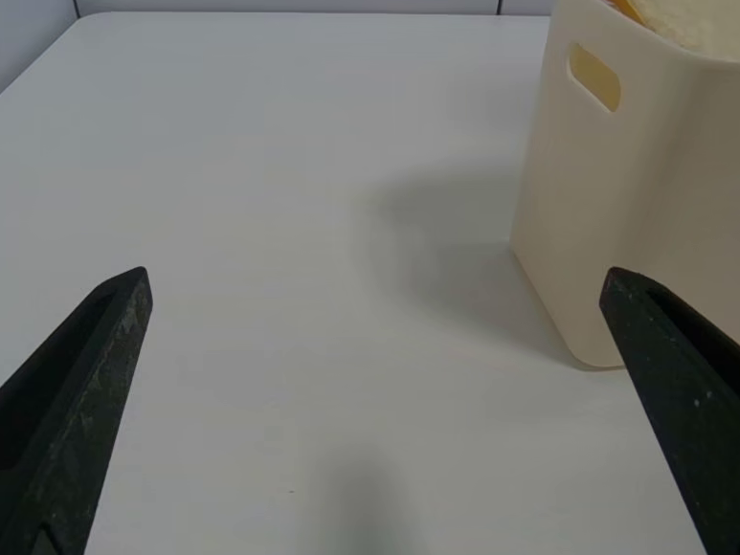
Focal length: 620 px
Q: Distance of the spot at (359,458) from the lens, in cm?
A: 21.0 centimetres
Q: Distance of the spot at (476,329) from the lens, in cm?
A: 26.5 centimetres
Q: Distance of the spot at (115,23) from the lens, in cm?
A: 56.7 centimetres
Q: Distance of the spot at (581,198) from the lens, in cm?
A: 22.8 centimetres
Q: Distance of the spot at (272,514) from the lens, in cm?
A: 19.1 centimetres
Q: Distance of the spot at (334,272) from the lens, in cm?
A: 29.1 centimetres
